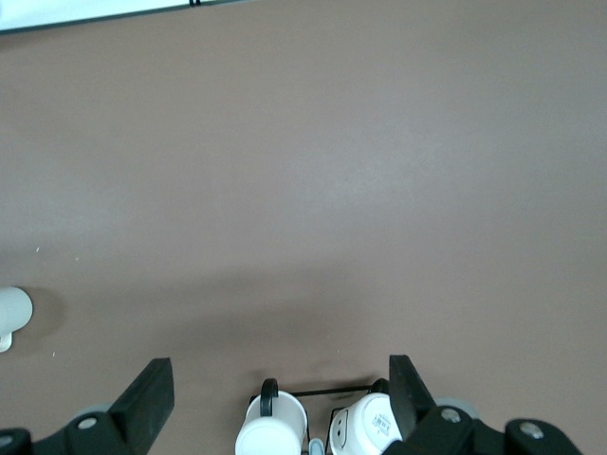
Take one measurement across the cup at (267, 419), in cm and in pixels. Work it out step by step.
Actual size ≈ 8.8 cm
Edges: (247, 415), (305, 429)
Apparent size = √((305 − 247)² + (429 − 415)²) = 60 px
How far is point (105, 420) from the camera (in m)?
0.107
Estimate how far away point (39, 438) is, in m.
0.654
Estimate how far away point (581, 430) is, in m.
0.612
